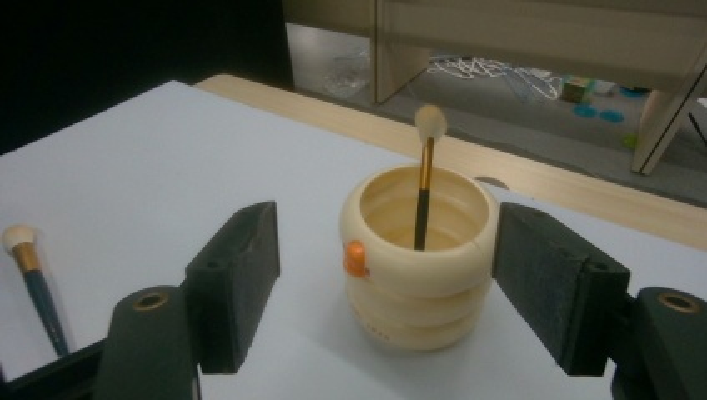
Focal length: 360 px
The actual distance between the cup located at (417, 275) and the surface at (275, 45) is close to 1376 mm.
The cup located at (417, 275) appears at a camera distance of 196 mm.
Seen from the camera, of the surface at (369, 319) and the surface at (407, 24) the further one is the surface at (407, 24).
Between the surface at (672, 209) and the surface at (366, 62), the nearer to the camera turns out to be the surface at (672, 209).
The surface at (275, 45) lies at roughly 1376 mm from the camera.
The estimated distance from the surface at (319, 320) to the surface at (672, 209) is 387 mm.
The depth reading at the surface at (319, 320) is 278 mm.
